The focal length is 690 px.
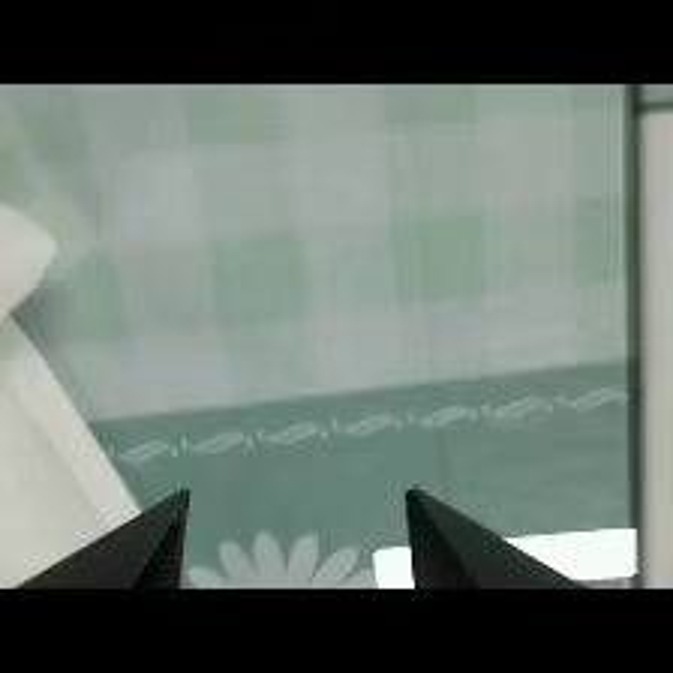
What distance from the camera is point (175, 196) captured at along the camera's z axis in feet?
0.96

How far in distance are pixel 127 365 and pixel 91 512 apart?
0.08 m

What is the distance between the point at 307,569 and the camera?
1.171ft

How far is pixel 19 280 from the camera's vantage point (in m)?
0.30

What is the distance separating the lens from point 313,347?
31.7cm

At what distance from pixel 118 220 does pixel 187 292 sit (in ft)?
0.14

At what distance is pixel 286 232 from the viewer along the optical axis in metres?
0.30

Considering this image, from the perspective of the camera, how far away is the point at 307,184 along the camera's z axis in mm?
294

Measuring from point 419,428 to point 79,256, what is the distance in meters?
0.17

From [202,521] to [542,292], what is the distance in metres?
0.20

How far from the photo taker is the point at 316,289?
309mm

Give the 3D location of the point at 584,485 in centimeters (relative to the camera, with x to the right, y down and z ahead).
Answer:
(14.8, 5.6, 34.9)

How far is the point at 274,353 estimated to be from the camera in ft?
1.04

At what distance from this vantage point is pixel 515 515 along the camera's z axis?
35.3 cm

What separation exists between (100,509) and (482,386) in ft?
0.64

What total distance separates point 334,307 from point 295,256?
0.03 m

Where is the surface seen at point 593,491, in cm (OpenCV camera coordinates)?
(15.3, 5.9, 35.1)

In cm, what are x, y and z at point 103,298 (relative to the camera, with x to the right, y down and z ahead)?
(-8.3, -3.4, 30.4)
